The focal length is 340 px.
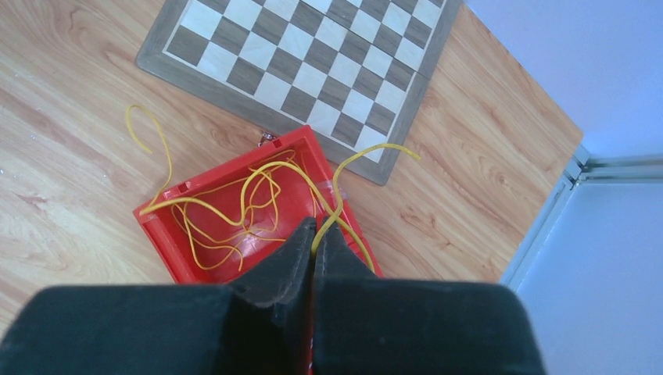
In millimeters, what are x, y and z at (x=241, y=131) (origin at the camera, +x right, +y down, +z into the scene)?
(-95, -60, 370)

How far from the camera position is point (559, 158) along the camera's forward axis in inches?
19.76

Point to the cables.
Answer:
(234,212)

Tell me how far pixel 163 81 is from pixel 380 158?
9.76 inches

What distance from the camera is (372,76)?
1.267 ft

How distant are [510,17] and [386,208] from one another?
0.29 metres

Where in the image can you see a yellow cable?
(376, 148)

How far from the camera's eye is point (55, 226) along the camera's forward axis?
0.32 meters

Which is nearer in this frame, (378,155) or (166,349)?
(166,349)

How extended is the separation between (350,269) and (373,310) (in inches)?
2.19

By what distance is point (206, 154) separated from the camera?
1.178ft

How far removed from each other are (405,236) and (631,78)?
33.0 cm

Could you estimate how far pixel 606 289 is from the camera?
17.15 inches

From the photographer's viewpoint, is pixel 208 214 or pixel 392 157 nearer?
pixel 208 214

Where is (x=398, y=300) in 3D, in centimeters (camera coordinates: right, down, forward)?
(0.7, 1.1, 3.3)

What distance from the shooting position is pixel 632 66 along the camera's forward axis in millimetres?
385

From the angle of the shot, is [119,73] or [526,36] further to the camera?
[526,36]

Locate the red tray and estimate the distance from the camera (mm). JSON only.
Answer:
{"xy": [160, 226], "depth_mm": 307}

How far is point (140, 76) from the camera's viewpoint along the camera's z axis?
341 mm

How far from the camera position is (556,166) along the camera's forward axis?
0.50 meters
